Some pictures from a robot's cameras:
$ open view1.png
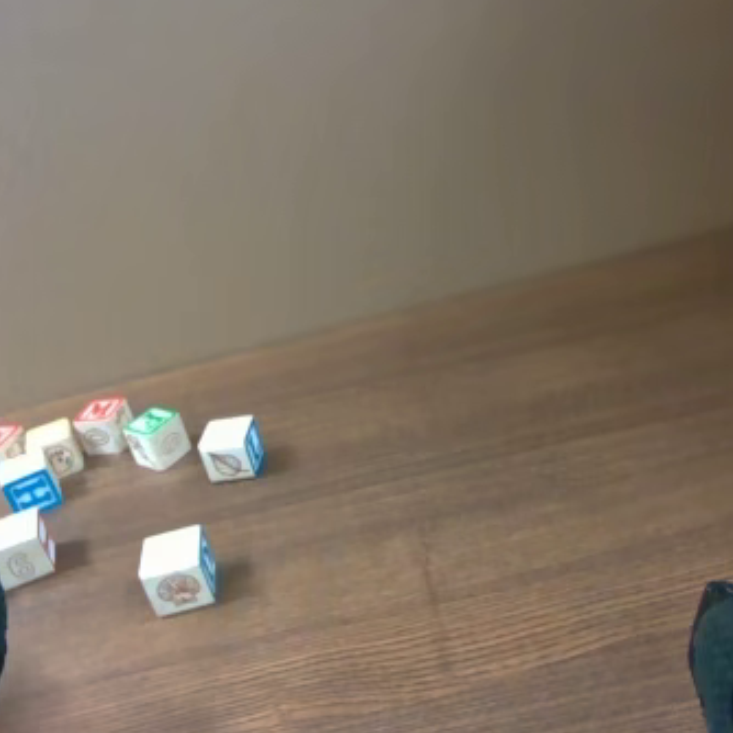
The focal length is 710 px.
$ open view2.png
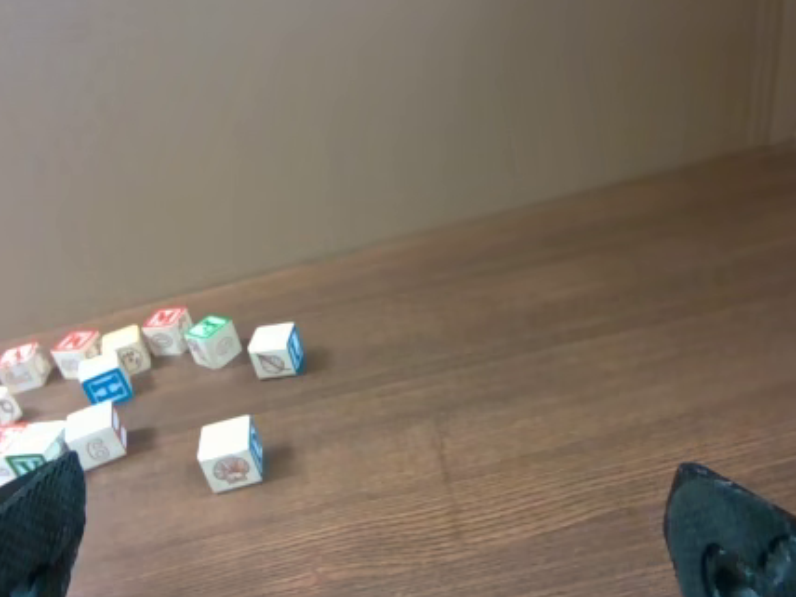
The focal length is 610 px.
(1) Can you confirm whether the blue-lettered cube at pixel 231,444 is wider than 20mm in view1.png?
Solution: Yes.
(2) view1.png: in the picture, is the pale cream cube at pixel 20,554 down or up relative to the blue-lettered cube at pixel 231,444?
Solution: Down.
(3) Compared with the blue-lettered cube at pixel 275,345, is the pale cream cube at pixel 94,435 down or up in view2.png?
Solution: Down.
